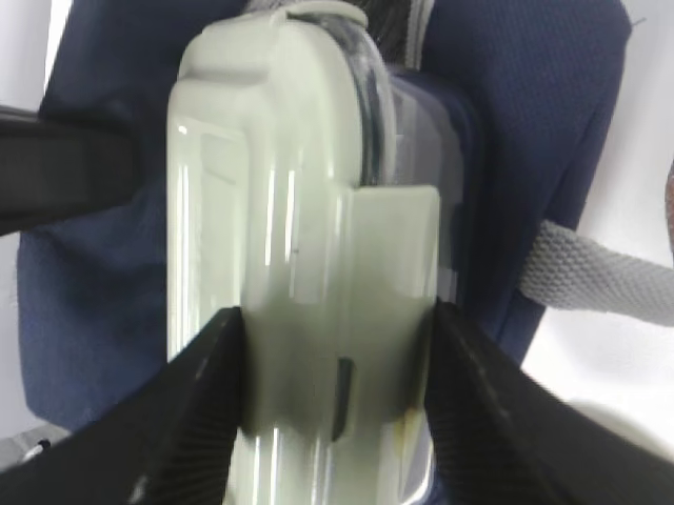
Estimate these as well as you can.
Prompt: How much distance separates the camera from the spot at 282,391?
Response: I'd estimate 10.3 cm.

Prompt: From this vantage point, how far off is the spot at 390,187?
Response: 9.5 cm.

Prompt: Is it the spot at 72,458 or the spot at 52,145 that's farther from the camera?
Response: That's the spot at 52,145.

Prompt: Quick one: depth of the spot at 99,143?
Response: Maybe 17.0 cm.

